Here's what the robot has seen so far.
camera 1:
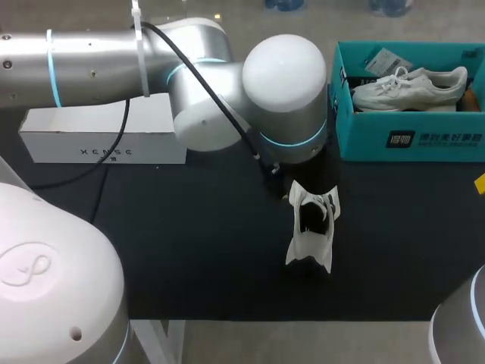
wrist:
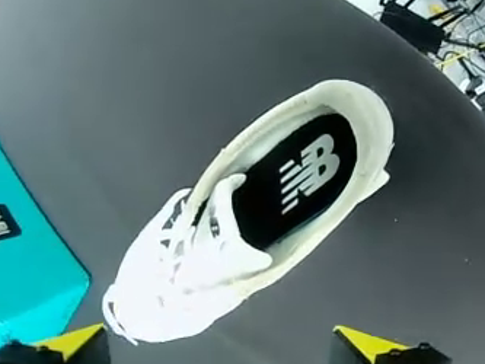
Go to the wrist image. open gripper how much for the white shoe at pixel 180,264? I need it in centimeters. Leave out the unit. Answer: 7.6
